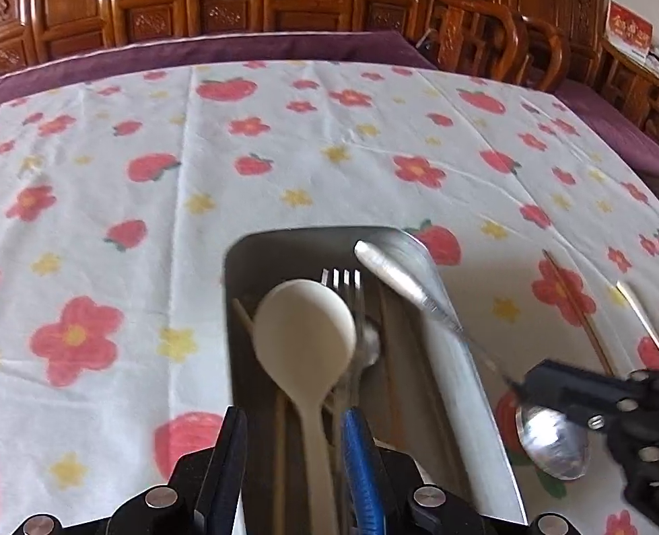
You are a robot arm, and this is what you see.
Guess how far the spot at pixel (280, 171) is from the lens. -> 38.0 centimetres
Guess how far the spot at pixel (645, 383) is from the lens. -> 12.9 centimetres
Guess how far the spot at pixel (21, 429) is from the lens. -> 18.6 centimetres
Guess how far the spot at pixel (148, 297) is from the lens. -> 26.6 centimetres
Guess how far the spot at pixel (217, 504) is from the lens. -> 7.4 centimetres
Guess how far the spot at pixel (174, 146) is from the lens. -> 39.7 centimetres
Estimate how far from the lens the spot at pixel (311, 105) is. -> 48.6 centimetres
